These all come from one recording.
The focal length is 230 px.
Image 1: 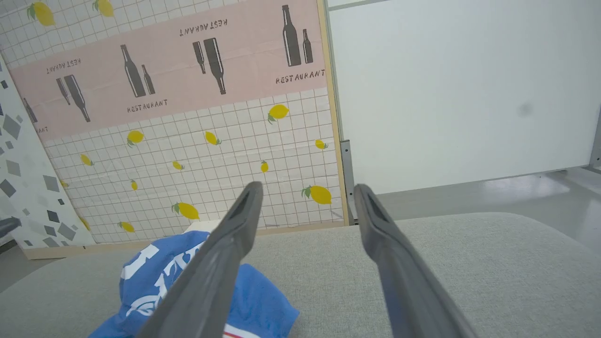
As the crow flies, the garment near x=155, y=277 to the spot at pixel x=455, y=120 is 1126 mm.
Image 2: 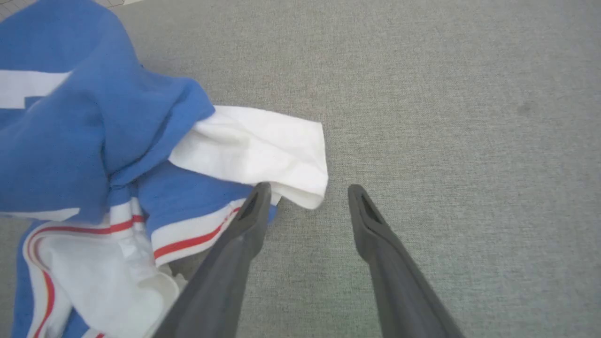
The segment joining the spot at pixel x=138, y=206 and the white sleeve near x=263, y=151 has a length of 81 mm.
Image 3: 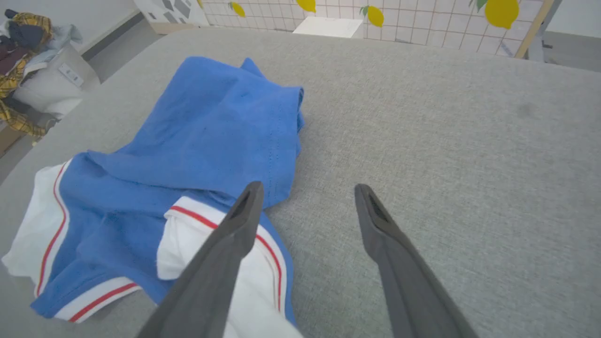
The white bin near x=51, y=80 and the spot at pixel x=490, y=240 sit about 1595 mm from each other.
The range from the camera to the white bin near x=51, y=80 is 1004 mm.
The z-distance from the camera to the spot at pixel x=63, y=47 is 1030 mm.
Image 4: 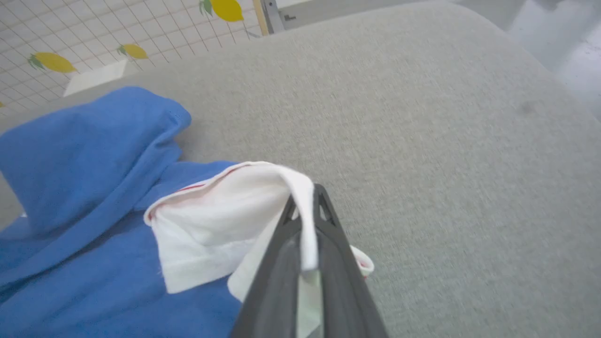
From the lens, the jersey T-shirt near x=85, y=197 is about 166 mm away.
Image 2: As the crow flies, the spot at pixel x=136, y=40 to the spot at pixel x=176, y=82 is 185 mm.
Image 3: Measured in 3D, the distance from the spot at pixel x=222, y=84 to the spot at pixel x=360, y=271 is 173 mm.
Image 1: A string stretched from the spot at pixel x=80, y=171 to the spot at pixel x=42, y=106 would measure 286 mm.
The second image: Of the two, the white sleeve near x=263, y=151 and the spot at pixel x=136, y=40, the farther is the spot at pixel x=136, y=40.
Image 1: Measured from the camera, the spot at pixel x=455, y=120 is 968 mm away.
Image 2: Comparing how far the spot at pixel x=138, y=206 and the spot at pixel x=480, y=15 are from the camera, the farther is the spot at pixel x=480, y=15.
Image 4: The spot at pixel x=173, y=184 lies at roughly 186 mm from the camera.
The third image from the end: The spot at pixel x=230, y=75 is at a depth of 197 mm.
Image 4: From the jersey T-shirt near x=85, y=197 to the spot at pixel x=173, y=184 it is 61 mm.
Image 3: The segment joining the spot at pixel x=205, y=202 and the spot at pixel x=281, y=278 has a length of 78 mm.
